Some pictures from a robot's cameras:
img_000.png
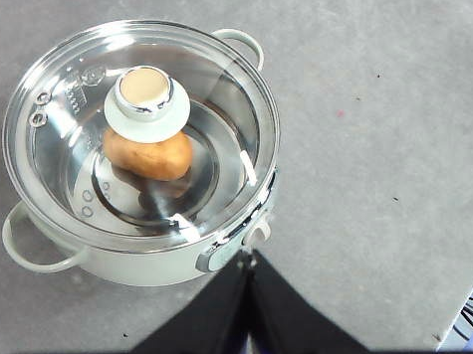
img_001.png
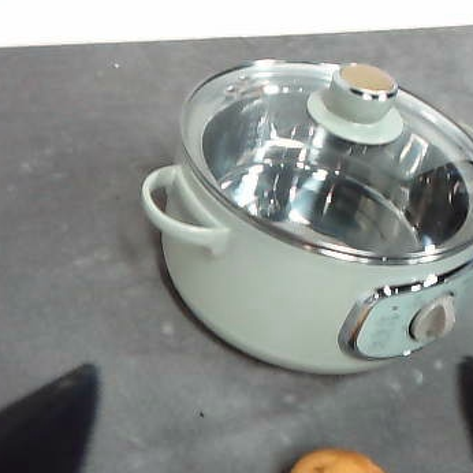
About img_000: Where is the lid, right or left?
left
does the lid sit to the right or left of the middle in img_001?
right
